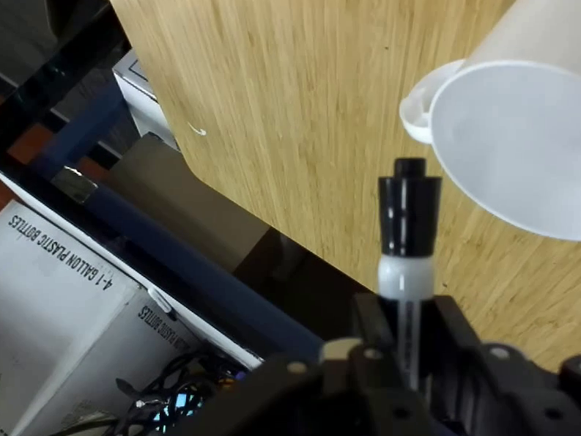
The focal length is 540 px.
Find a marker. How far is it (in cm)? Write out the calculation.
Location: (409, 191)
Opposite edges: (378, 271), (433, 275)
Apparent size = √((433 - 378)² + (275 - 271)²) = 55 px
Physical size ≈ 1.6 cm
Distance = focal length · physical size / apparent size = 540 · 1.6 / 55 = 15.7 cm
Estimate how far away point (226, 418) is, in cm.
10.2
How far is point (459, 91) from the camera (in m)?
0.16
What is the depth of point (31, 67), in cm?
295.4
